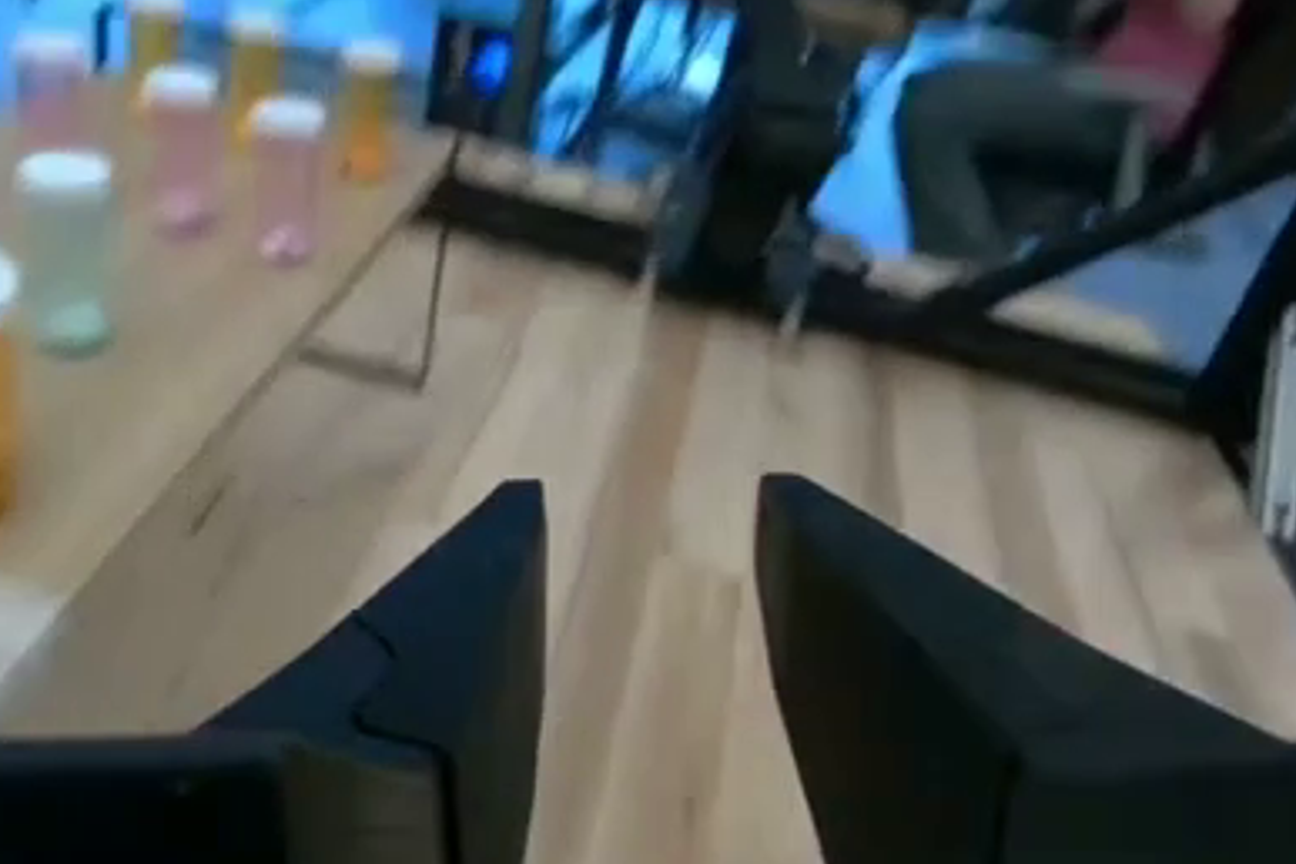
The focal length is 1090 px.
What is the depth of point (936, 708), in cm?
6.7
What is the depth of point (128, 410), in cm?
32.8
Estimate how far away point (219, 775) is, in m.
0.035
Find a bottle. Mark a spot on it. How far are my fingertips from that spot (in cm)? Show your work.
Where the fingertips would meet: pixel (651, 528), depth ≈ 11.0 cm
Bottle: pixel (65, 179), depth ≈ 32.1 cm
Forward = object depth - fingertip depth = 32.1 - 11.0 = 21.1 cm
Right of the fingertips ≈ -15.4 cm
Down from the fingertips ≈ -6.6 cm
Distance = √(forward² + right² + down²) = √(21.1² + (-15.4)² + (-6.6)²) = 26.9 cm
